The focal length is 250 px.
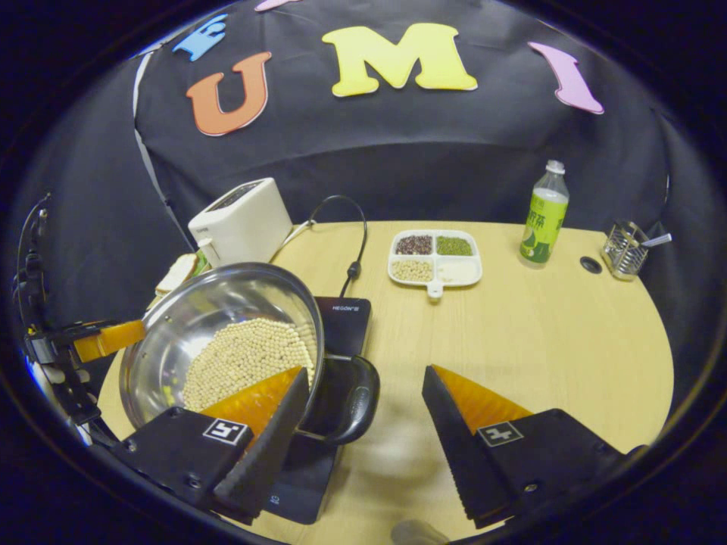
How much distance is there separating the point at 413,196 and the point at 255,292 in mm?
500

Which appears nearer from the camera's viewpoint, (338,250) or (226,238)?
(226,238)

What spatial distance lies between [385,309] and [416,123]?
493 mm

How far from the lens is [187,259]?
49.3 centimetres

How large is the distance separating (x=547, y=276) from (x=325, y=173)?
23.40 inches

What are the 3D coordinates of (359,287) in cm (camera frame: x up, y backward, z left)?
(-2.9, -41.7, 0.7)

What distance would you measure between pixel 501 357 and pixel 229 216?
0.49 meters

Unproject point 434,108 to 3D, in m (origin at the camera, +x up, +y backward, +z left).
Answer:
(0.443, -0.437, -0.165)

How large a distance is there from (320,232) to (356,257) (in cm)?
15.6

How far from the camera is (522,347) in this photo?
266 millimetres

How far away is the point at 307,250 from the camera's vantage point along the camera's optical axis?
0.53m

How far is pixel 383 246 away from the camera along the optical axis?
497 mm

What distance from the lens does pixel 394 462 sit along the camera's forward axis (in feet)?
0.61

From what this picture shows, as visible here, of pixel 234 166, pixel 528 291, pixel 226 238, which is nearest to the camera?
pixel 528 291

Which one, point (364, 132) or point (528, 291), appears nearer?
point (528, 291)

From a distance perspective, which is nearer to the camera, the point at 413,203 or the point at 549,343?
the point at 549,343

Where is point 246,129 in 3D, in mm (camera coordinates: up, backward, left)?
(460, -519, 331)

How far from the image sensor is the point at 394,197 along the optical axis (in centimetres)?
62.7

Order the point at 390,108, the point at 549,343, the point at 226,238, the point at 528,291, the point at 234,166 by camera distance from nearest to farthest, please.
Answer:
the point at 549,343, the point at 528,291, the point at 226,238, the point at 390,108, the point at 234,166

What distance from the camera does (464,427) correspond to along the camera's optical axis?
0.07m

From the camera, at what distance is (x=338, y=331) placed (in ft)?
0.92

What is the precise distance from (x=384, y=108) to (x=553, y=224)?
46.6 cm

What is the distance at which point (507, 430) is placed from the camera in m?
0.06
